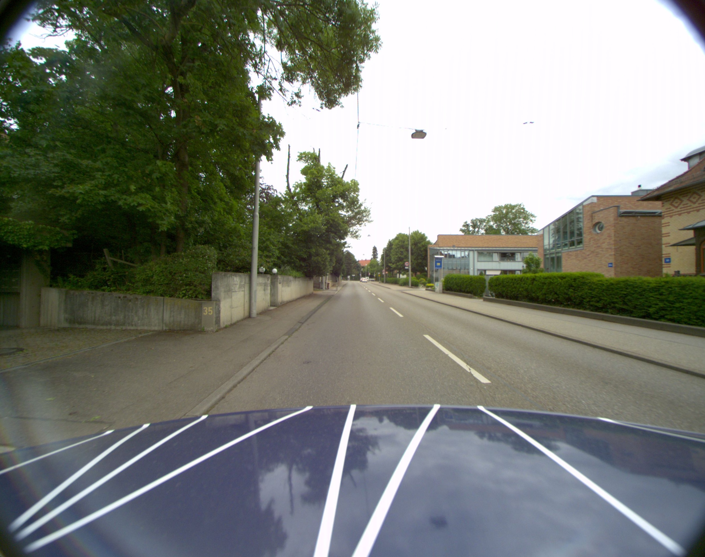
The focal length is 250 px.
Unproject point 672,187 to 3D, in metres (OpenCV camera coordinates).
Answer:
(18.64, -5.46, 14.48)

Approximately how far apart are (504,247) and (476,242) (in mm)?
5417

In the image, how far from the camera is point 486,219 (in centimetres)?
6816

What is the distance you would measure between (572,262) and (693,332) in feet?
61.5

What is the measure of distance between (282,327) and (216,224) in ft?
15.6

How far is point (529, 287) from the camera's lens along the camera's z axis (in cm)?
1229

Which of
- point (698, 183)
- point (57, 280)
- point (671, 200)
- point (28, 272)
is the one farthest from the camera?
point (671, 200)

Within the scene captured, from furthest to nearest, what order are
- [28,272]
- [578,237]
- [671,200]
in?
[578,237] > [671,200] > [28,272]

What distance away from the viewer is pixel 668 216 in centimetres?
1498

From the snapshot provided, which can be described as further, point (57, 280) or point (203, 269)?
point (57, 280)

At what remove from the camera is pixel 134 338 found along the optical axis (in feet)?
21.2

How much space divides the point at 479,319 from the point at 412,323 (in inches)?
130

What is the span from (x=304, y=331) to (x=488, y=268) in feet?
132

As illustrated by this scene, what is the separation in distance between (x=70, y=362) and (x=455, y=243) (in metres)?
48.8

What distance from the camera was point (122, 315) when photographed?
672cm

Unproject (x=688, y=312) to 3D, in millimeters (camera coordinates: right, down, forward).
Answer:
(8810, 809, 6523)

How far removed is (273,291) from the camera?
41.0 ft

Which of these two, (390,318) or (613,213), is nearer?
(390,318)

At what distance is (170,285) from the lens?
6673 millimetres

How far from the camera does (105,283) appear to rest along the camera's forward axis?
690 cm

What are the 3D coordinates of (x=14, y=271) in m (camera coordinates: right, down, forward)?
(-9.48, -0.27, 6.91)

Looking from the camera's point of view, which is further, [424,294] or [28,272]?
[424,294]

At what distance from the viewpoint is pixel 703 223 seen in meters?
12.4
